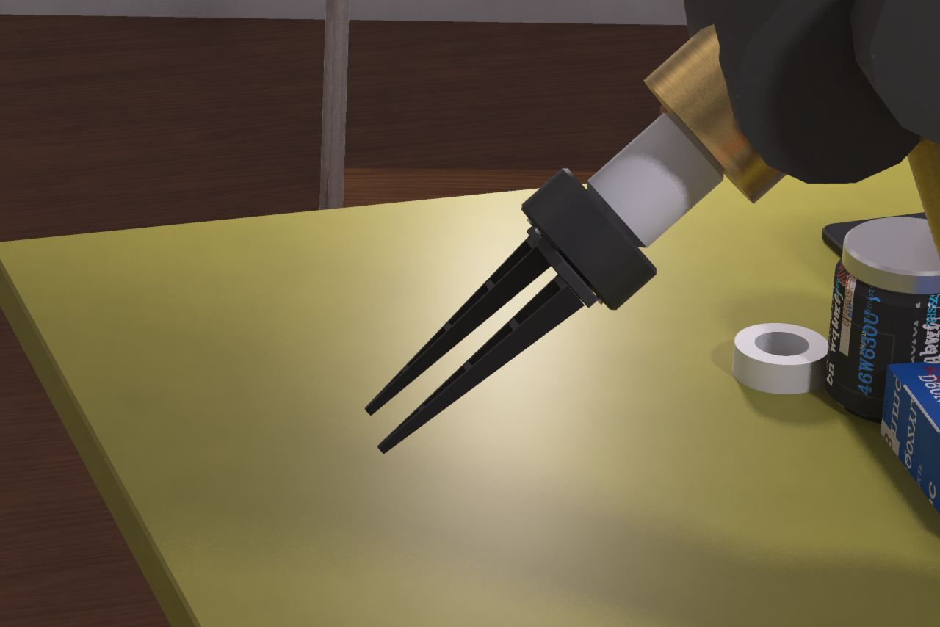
the surface at (275, 166) distance from lens: 4.85 m.
lens-to-surface at (920, 256) distance: 2.24 m.
nearer item, the surface at (247, 471) vs the surface at (740, 20): The surface at (740, 20).
d(the surface at (920, 256), the surface at (895, 352)): 0.06 m.
greater camera distance (the surface at (895, 352), the surface at (435, 350)): The surface at (895, 352).
the surface at (407, 353) to the surface at (740, 20) straight line: 0.60 m.
the surface at (407, 353) camera depth: 2.32 m.
3D distance between the surface at (275, 166) and the surface at (247, 471): 2.69 m.
